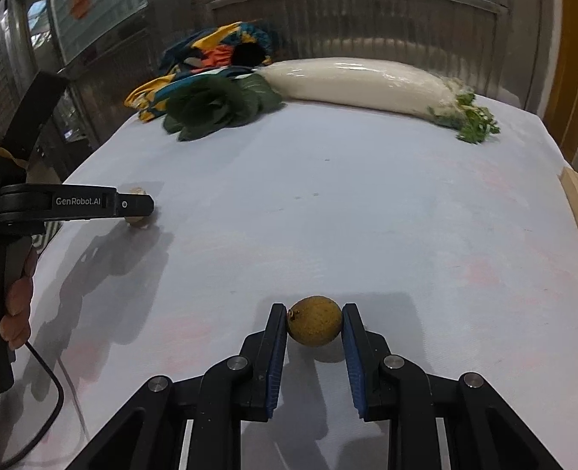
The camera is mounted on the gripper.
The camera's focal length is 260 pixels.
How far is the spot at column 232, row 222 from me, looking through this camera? The spot at column 232, row 222 appears at a camera distance of 202 mm.
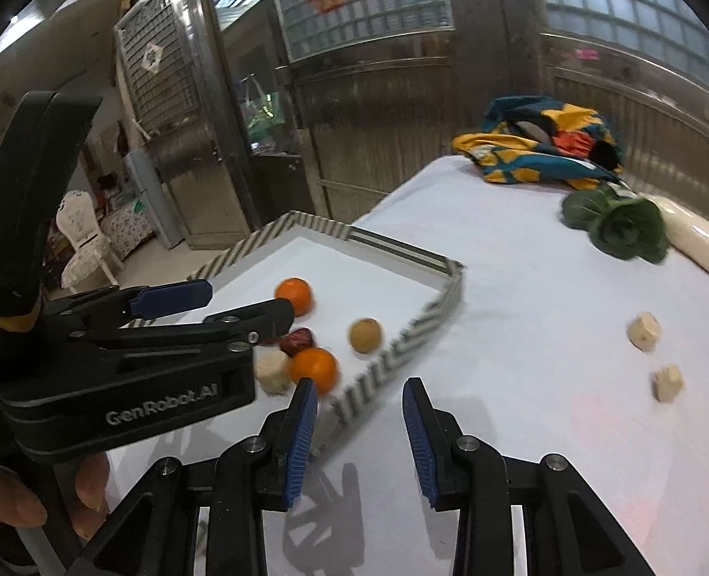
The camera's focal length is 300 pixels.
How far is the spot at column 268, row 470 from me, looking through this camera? The spot at column 268, row 470 appears at a camera distance of 66 mm.
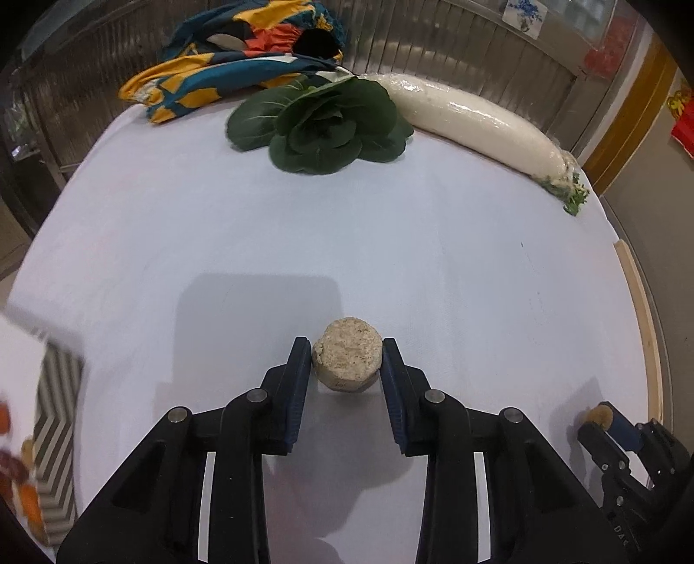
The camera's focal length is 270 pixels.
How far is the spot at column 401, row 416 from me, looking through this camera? The spot at column 401, row 416 appears at a camera distance of 74 mm.
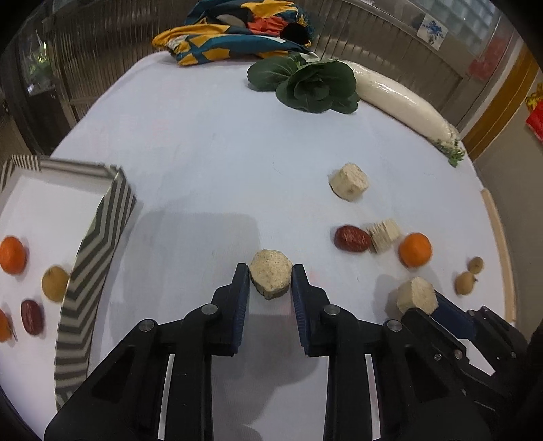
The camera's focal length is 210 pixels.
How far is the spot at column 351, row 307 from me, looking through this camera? The spot at column 351, row 307 appears at a camera distance of 132 mm.
